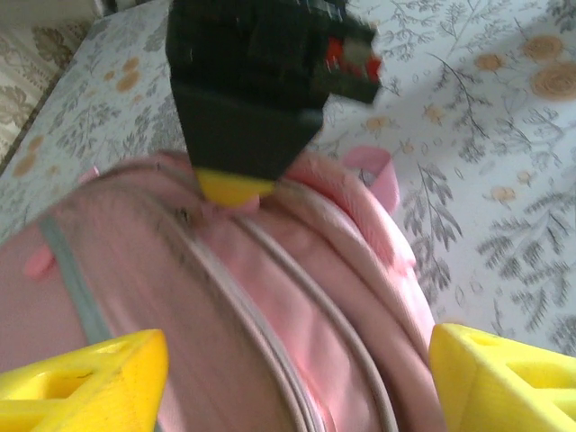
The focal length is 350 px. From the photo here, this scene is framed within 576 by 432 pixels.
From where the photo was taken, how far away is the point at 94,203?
0.638ft

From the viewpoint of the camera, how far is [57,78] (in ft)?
1.95

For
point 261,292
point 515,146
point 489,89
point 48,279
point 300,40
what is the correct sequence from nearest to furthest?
1. point 300,40
2. point 261,292
3. point 48,279
4. point 515,146
5. point 489,89

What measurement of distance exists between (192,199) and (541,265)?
206 mm

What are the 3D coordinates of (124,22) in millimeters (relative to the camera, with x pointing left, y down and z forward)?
(285, -332, 595)

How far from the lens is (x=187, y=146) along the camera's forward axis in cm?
13.4

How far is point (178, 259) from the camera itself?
0.532ft

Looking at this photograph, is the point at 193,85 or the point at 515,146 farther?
the point at 515,146

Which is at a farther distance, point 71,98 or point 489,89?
point 71,98

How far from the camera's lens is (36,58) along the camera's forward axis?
0.57m

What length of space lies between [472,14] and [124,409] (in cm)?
39.5

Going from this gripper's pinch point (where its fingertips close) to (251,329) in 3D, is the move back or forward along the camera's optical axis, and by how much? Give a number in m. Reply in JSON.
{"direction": "forward", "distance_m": 0.044}

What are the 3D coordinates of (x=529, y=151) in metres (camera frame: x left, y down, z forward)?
(-0.166, -0.045, 0.241)

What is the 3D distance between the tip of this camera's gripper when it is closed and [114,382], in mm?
44

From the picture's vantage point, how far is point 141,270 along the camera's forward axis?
0.17 m

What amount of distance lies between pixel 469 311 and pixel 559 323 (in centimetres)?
4.4

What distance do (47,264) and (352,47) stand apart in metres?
0.18

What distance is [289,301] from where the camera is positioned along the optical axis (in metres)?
0.15

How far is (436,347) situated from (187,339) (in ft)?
0.33

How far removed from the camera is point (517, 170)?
0.24m

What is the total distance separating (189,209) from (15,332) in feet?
0.34

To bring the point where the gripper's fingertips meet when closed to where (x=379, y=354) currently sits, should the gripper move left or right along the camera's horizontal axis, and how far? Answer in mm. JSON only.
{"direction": "right", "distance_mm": 35}

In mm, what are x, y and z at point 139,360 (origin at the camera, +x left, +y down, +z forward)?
(34, 32, 78)

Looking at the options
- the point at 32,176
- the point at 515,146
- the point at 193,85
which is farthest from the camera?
the point at 32,176

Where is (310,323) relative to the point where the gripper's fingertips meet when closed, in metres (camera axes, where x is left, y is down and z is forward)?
(-0.006, 0.011, 0.054)

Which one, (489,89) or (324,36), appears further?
(489,89)

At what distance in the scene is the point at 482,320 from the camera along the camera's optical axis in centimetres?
20.2
